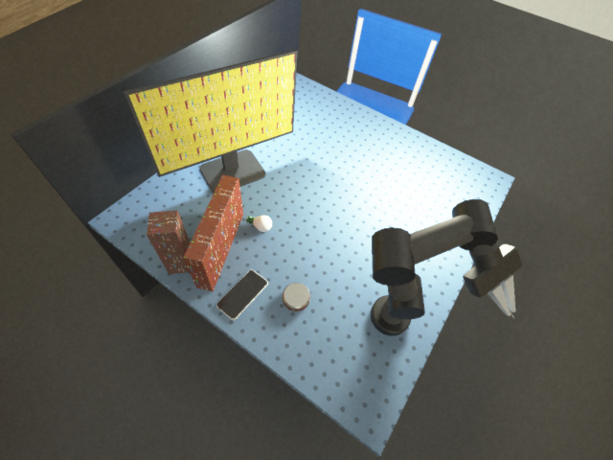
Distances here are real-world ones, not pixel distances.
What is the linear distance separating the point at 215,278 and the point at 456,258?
0.816 meters

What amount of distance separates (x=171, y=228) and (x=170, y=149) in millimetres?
336

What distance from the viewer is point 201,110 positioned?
1.066 meters

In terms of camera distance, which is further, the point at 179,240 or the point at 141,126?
the point at 141,126

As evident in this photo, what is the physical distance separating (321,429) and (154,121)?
1.312 metres

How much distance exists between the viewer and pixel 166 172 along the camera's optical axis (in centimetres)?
117.3

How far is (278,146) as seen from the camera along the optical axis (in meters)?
1.447

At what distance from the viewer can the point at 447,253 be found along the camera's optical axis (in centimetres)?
120.8

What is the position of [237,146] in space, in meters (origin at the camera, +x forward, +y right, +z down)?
(1.252, -0.252, -0.305)

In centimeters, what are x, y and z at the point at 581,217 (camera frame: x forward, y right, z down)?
(217.6, 174.0, -8.2)

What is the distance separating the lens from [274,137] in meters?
1.319

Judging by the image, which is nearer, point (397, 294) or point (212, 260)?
point (397, 294)

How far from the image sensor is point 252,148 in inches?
56.29

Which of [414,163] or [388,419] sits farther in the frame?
[414,163]

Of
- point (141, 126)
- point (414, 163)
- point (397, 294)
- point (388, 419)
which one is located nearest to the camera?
point (397, 294)

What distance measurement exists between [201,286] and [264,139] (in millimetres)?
593

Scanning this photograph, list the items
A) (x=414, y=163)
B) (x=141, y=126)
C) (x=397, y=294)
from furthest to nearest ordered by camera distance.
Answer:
1. (x=414, y=163)
2. (x=141, y=126)
3. (x=397, y=294)

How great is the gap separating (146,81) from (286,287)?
774 millimetres

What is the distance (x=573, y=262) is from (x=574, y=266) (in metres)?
0.032

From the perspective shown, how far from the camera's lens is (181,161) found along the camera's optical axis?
1.173m

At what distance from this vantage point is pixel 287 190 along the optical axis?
51.81 inches

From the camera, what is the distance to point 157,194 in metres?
1.260

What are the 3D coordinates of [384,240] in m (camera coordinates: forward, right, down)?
(0.744, 0.169, 0.022)
